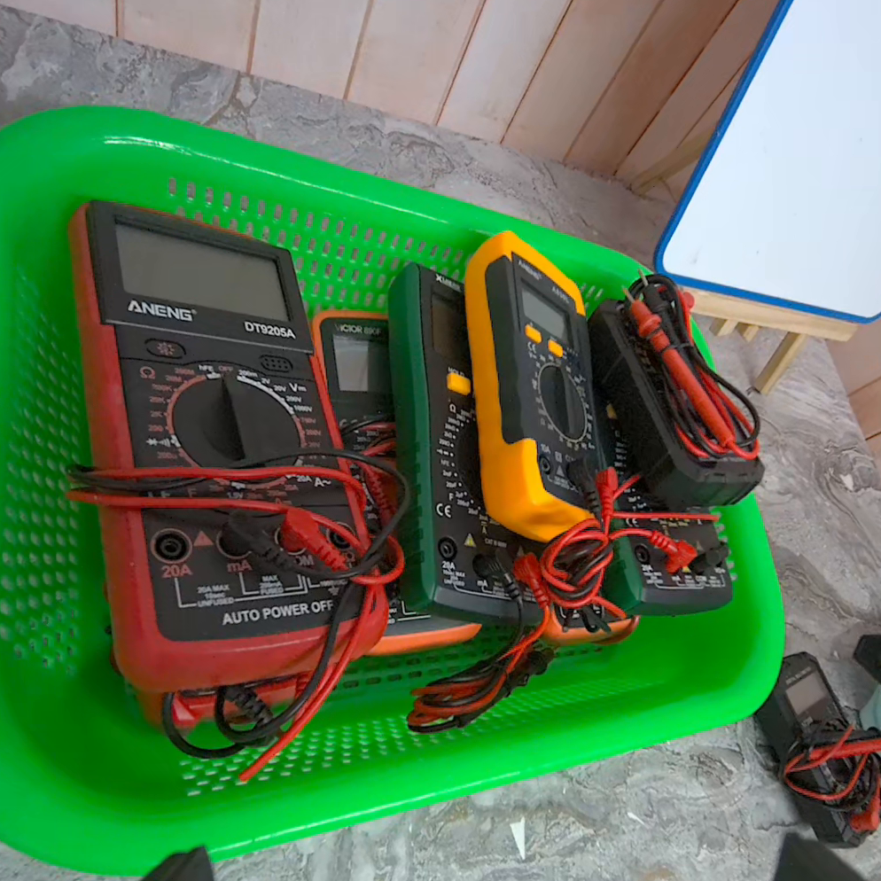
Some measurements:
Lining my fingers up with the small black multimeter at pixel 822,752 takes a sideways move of 22.3 cm right.
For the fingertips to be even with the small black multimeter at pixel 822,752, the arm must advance 23.5 cm.
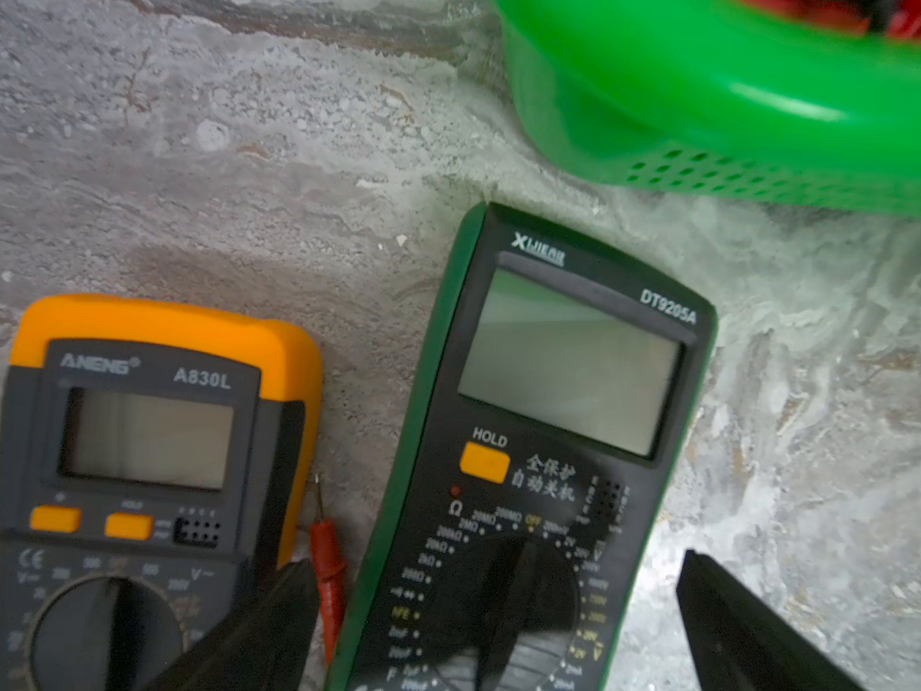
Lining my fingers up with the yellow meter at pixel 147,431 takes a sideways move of 9.0 cm left.
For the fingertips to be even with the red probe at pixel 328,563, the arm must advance 1.9 cm.
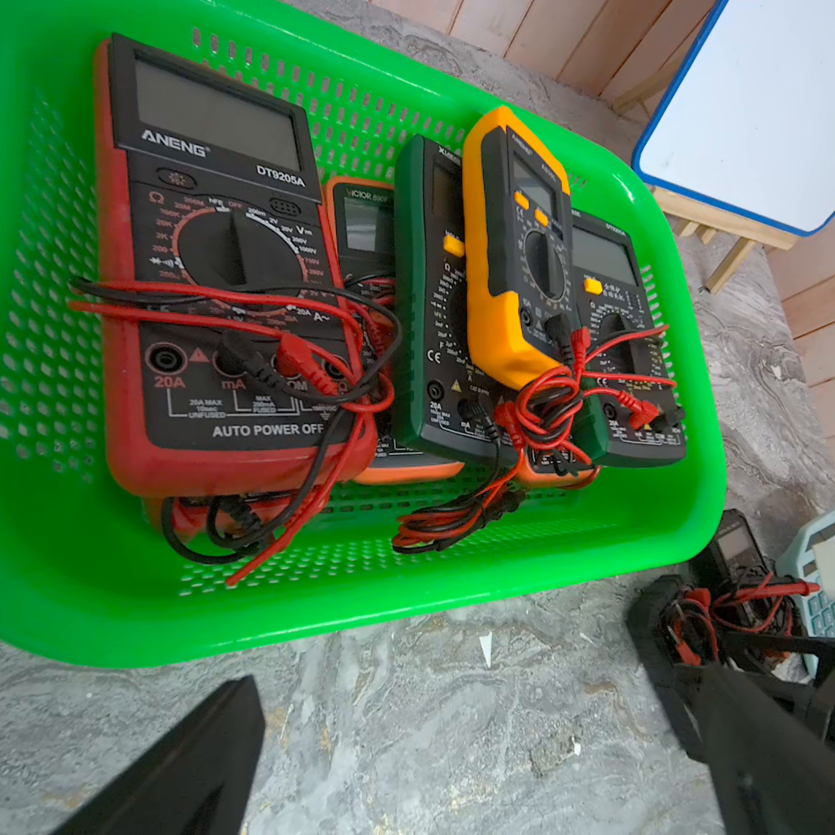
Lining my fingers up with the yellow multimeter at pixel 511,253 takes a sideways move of 1.5 cm right.
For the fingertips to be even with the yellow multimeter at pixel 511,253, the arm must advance 17.2 cm.
